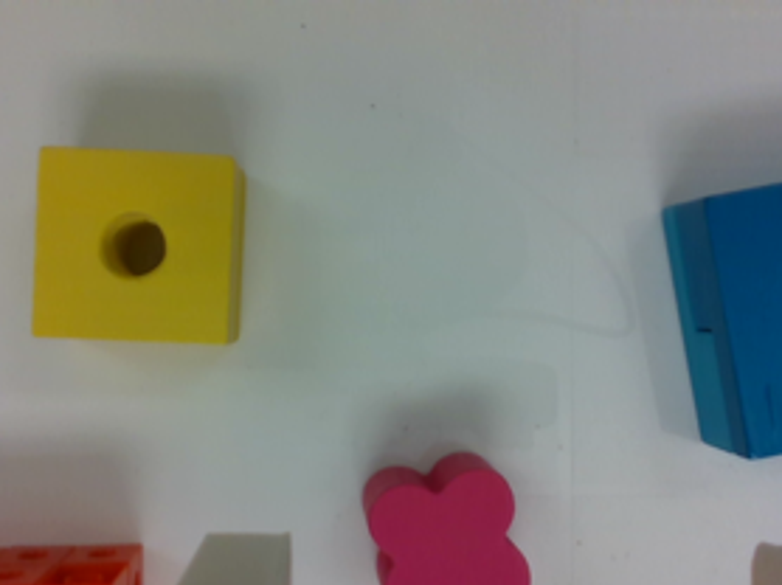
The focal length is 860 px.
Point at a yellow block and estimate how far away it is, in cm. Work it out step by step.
Location: (139, 229)
Edge pixels: (135, 340), (142, 154)
Size in pixels = √((142 − 135)² + (340 − 154)²) = 186 px
Physical size ≈ 4.8 cm
Distance = focal length × physical size ÷ size in pixels = 860 × 4.8 ÷ 186 = 22.2 cm
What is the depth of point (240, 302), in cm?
25.2
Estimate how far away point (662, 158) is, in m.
0.25
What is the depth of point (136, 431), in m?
0.25
